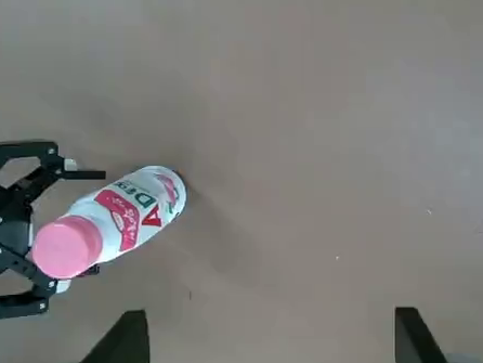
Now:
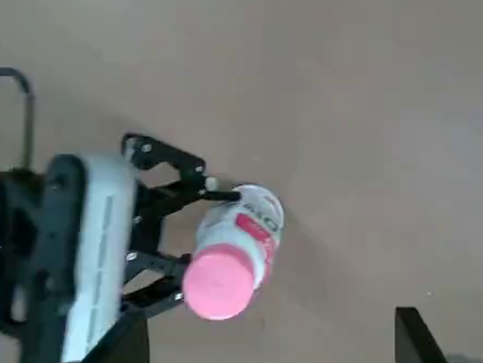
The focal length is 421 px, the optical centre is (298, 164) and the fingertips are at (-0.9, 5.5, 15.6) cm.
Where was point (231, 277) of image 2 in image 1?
[67, 242]
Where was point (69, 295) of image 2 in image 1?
out of view
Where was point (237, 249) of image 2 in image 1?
[83, 219]
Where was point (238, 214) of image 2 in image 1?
[103, 190]
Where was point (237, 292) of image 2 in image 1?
[76, 255]
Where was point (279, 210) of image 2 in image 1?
[178, 186]
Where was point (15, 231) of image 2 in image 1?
out of view
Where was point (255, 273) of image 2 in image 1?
[100, 239]
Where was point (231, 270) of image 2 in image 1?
[67, 236]
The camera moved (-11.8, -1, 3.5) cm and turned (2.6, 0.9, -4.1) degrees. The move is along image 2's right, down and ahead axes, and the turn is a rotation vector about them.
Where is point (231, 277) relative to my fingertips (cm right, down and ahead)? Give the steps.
Same point in image 1: (67, 242)
Lens distortion: small
Without the rotation = (67, 242) rotated by (-2.6, -0.9, 4.1) degrees = (50, 245)
Shift in x = 50 - 231 = -181 px
Pixels from centre = 50 - 298 = -248 px
Depth = (focal length * move right - pixels from centre * move ahead) / shift = (421 * (-11.8) - (-248) * 3.5) / (-181) = (-4967.8 - (-868)) / (-181) = -4099.8 / (-181) = 22.7 cm
Right of the camera = (x - centre x) * depth / focal length = (231 - 298) * 22.7 / 421 = -3.6 cm
Down from the camera = (y - centre y) * depth / focal length = (277 - 164) * 22.7 / 421 = 6.1 cm
From the fingertips = (right, down, depth) - fingertips = (-3.6, 6.1, 22.7) - (-0.9, 5.5, 15.6) = (-2.7, 0.6, 7.1) cm
Between the fingers? no
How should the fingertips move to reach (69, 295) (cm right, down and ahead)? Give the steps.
Same point in image 1: out of view, so can't triangulate
Depth: about 21.2 cm
Right of the camera = (x - centre x) * depth / focal length = (69 - 298) * 21.2 / 421 = -11.5 cm
Down from the camera = (y - centre y) * depth / focal length = (295 - 164) * 21.2 / 421 = 6.6 cm
From the fingertips = (right, down, depth) - fingertips = (-11.5, 6.6, 21.2) - (-0.9, 5.5, 15.6) = (-10.6, 1.1, 5.6) cm
Between the fingers? no
